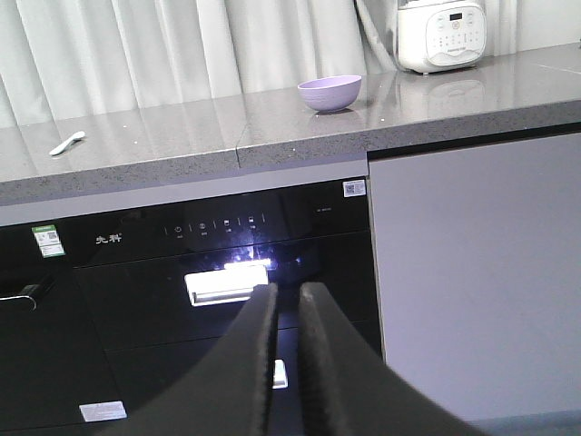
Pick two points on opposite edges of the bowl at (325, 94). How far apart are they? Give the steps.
Physical size ≈ 11.2 cm
Endpoints: (302, 97), (358, 91)
Apparent size = √((358 − 302)² + (97 − 91)²) = 56 px
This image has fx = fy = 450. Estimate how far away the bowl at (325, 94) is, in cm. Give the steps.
Distance from the camera = focal length × physical size / apparent size = 450 × 11.2 / 56 = 90.0 cm
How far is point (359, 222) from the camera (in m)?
0.850
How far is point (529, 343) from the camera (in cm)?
95.1
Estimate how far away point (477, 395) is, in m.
1.009
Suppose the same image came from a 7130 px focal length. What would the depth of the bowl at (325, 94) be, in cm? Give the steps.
Distance from the camera = focal length × physical size / apparent size = 7130 × 11.2 / 56 = 1426.0 cm
